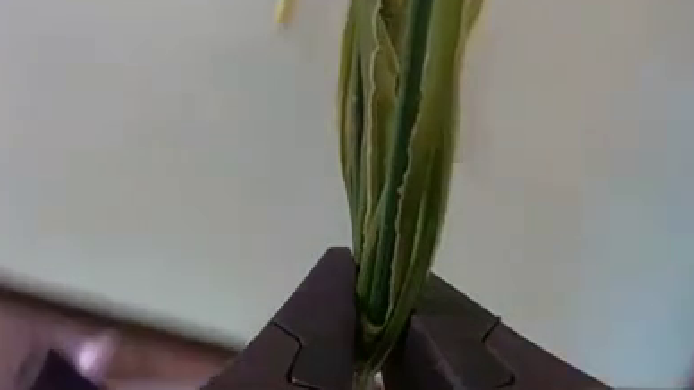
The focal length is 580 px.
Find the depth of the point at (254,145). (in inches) 10.2in
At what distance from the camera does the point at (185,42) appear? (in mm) 245mm
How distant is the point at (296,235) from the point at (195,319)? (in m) 0.070m
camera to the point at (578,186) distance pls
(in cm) 26.0cm
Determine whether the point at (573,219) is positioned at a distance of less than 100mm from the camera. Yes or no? no
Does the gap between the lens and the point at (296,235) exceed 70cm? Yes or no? no
